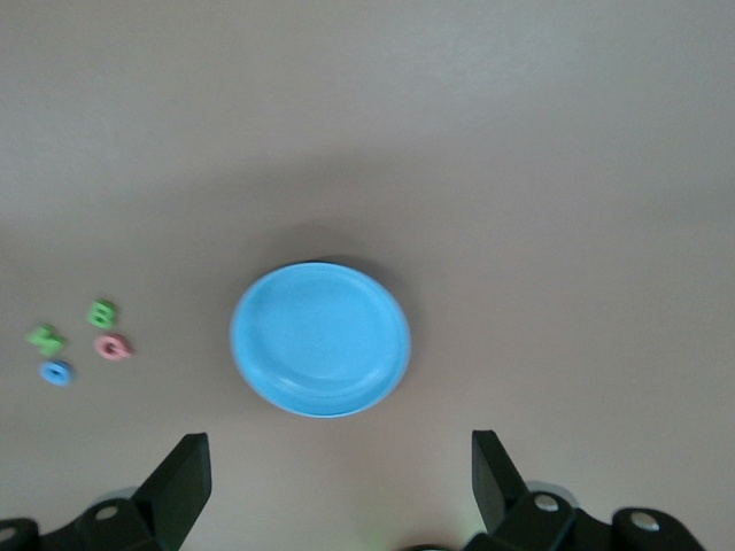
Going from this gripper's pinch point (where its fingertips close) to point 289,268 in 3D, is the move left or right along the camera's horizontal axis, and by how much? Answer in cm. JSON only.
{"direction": "left", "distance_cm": 7.4}

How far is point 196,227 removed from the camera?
0.486 metres

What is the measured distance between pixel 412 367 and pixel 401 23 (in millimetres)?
367

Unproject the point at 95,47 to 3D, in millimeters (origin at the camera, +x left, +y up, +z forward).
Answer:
(266, 223, 427)

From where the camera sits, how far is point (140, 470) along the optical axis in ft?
2.018

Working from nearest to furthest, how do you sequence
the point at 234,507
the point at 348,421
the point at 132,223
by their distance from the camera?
the point at 132,223 < the point at 348,421 < the point at 234,507

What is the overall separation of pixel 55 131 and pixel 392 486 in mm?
582

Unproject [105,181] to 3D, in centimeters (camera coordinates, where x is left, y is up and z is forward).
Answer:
(28.4, 10.2, 47.3)

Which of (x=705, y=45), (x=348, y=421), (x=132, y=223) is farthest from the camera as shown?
(x=348, y=421)

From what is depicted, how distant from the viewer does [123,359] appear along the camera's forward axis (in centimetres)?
55.2

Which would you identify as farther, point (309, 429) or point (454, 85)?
point (309, 429)

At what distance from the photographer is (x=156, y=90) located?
0.438 m

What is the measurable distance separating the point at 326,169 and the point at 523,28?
0.739 ft

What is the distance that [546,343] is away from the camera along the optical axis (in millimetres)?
516

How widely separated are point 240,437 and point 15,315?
313mm

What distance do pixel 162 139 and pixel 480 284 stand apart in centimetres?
37.0

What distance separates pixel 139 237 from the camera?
1.618ft

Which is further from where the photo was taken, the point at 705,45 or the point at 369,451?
the point at 369,451

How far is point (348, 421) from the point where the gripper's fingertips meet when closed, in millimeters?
423

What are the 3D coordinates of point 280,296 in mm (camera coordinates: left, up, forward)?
(101, -22, 503)

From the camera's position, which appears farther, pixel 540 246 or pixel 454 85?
pixel 540 246

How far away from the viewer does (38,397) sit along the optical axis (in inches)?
22.83

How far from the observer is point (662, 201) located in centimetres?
45.2

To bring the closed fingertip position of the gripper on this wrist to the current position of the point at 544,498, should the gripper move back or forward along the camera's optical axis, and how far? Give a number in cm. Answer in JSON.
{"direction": "back", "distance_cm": 6.0}

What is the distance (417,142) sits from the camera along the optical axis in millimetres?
444

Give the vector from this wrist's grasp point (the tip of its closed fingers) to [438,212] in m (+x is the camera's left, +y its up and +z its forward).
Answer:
(-0.082, 0.127, 0.304)

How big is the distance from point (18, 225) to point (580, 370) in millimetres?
668
